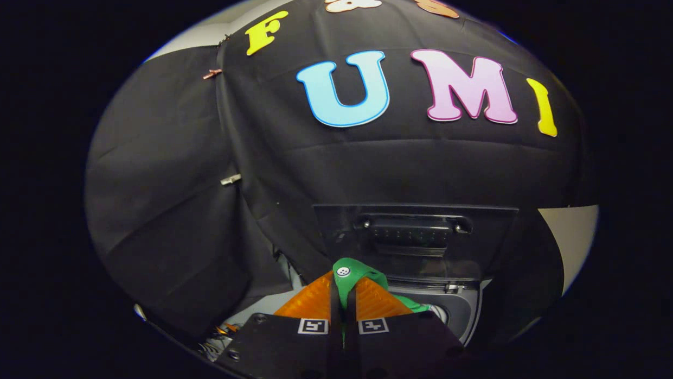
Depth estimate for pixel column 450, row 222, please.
247 millimeters
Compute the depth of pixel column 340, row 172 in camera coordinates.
672 millimeters
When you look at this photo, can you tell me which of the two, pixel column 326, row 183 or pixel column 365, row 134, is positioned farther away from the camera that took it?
Pixel column 326, row 183
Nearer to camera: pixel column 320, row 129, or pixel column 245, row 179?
Pixel column 320, row 129
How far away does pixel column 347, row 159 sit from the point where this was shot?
638 millimeters
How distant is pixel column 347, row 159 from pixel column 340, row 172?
66 millimeters
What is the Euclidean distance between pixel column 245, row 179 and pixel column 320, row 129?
530 millimeters
